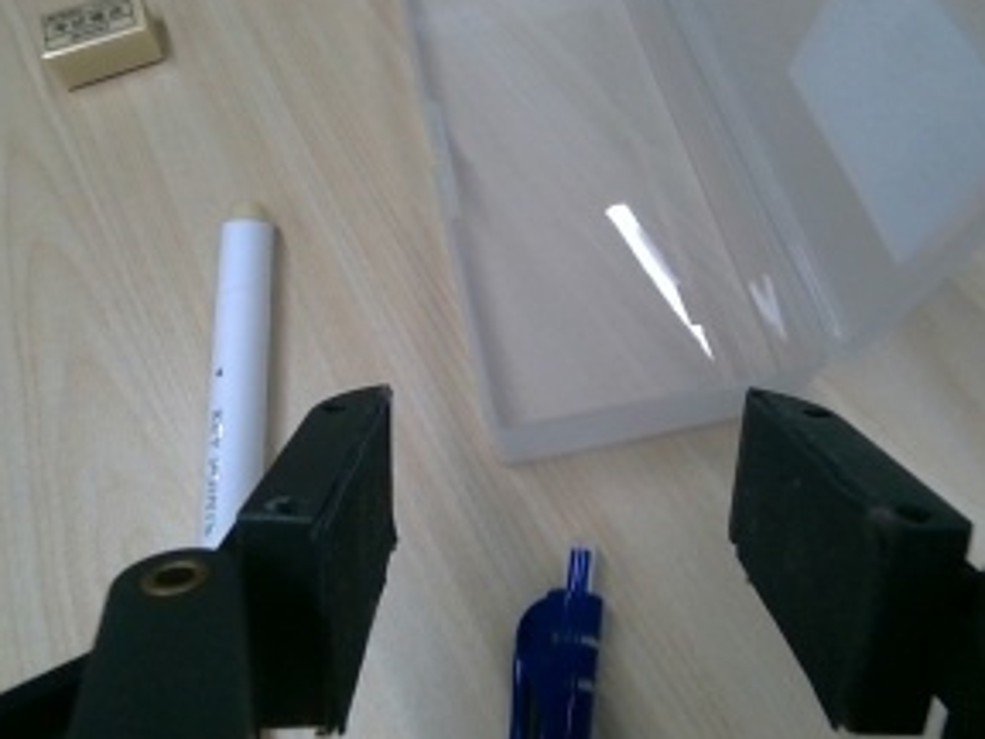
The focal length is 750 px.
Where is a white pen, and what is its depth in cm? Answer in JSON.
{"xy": [247, 234], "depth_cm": 18.6}
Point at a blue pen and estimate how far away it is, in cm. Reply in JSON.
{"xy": [555, 655], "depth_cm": 14.0}
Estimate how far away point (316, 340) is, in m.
0.185
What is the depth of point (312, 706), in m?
0.074
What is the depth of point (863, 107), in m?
0.144
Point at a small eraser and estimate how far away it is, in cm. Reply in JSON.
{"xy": [100, 35], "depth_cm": 22.4}
